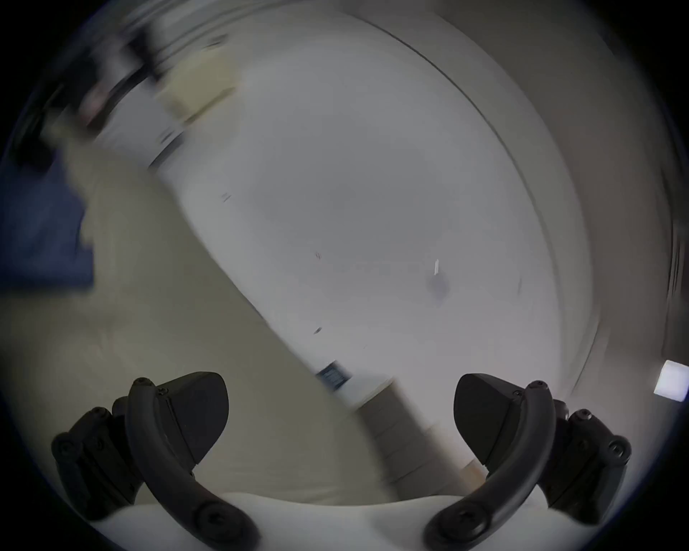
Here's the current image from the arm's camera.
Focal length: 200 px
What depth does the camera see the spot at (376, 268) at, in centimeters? 122.8 centimeters.
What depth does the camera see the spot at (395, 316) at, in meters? 1.269 meters.
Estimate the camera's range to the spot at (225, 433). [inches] 12.2 inches.
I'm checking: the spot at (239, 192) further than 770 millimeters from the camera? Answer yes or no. Yes.
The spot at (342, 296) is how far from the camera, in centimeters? 118.8 centimeters.
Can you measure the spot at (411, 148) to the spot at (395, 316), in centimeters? 115.5 centimeters.
